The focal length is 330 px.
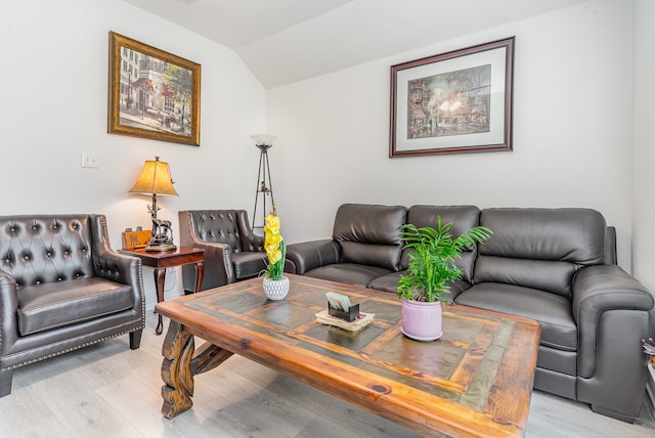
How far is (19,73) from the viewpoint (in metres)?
2.34

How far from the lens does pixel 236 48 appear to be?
12.4 feet

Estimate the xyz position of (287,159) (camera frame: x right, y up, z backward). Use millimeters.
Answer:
(-492, 729, -4059)

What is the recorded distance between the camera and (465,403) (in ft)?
2.68

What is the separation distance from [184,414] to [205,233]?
1.99 metres

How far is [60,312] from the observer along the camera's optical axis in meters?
1.84

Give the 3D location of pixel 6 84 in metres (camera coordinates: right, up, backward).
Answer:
(-2.19, 0.92, -2.28)

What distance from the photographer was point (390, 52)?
3.20 meters

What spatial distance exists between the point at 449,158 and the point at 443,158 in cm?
5

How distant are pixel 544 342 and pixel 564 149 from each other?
1527mm

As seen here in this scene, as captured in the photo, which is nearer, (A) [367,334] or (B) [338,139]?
(A) [367,334]

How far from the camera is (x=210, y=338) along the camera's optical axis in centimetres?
134

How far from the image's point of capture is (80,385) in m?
1.78

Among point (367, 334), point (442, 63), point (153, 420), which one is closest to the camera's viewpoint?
point (367, 334)

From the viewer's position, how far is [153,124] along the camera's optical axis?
3080mm

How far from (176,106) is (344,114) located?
5.54ft

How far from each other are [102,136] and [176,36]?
49.7 inches

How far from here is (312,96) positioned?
3.82 m

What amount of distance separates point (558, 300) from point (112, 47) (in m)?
3.72

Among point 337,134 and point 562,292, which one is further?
point 337,134

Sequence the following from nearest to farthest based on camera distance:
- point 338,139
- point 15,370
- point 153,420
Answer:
1. point 153,420
2. point 15,370
3. point 338,139

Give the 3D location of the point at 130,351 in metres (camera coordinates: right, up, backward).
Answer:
(-1.30, -0.87, -2.20)

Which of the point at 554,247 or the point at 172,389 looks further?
the point at 554,247
